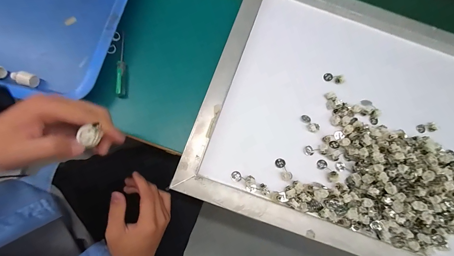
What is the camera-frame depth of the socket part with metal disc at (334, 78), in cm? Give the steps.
Edges: (322, 76), (344, 80)
True span across the view ≈ 3.8 cm
Span in pixels = √((344 − 322)² + (80 − 76)²) = 22 px
Focal length ≈ 220 px
Distance from the camera = focal length × true span ÷ span in pixels = 220 × 3.8 ÷ 22 = 38.0 cm
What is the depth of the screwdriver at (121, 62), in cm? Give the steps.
Edges: (122, 33), (120, 97)
True span across the view ≈ 10.4 cm
Span in pixels = √((122 − 120)² + (97 − 33)²) = 64 px
Distance from the camera = focal length × true span ÷ span in pixels = 220 × 10.4 ÷ 64 = 35.8 cm
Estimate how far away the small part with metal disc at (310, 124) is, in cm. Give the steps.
Edges: (301, 116), (318, 130)
True span across the view ≈ 3.7 cm
Span in pixels = √((318 − 301)² + (130 − 116)²) = 22 px
Distance from the camera = focal length × true span ÷ span in pixels = 220 × 3.7 ÷ 22 = 37.0 cm
